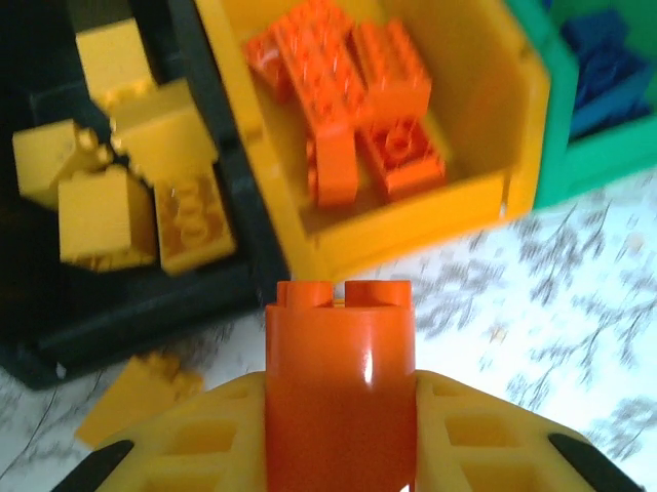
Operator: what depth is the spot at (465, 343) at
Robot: 8.2 inches
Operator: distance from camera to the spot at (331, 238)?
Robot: 6.8 inches
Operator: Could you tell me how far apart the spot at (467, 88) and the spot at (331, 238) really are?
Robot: 4.0 inches
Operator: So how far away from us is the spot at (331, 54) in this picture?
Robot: 7.8 inches
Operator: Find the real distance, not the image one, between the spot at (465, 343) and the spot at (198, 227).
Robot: 5.8 inches
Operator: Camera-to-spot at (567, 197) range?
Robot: 7.7 inches
